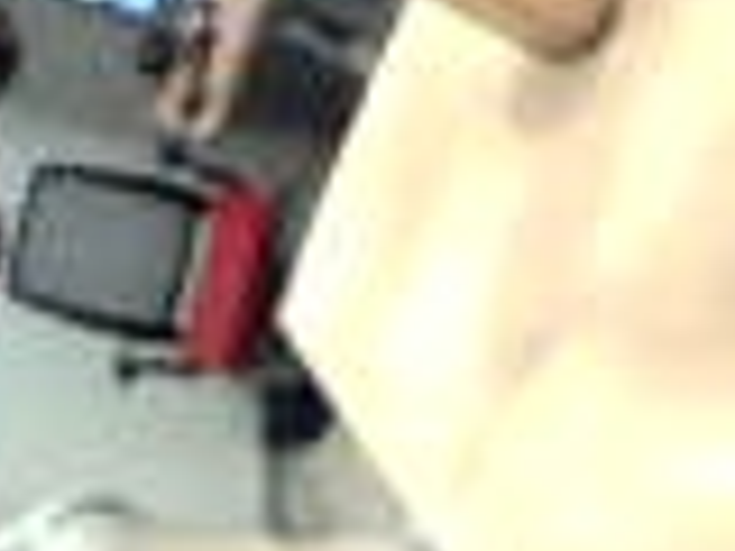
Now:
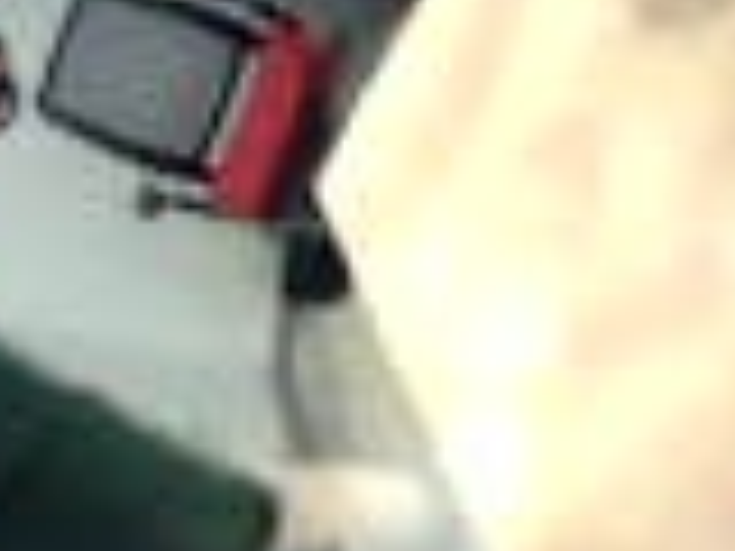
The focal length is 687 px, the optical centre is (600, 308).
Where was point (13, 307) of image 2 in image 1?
[7, 488]
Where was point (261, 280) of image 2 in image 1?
[243, 432]
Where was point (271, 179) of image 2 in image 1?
[237, 327]
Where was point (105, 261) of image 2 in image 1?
[95, 436]
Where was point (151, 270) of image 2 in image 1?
[139, 439]
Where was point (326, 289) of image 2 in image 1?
[307, 430]
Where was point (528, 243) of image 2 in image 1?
[463, 328]
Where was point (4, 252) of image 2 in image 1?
out of view
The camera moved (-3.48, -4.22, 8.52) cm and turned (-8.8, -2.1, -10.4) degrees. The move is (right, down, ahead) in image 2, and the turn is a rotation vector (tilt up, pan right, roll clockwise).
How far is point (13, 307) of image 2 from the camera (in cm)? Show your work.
In image 1: (7, 488)
Lens distortion: too large to triangulate
Estimated depth ≈ 168.9 cm
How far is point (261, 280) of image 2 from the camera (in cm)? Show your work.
In image 1: (243, 432)
Lens distortion: too large to triangulate
Estimated depth ≈ 239.6 cm
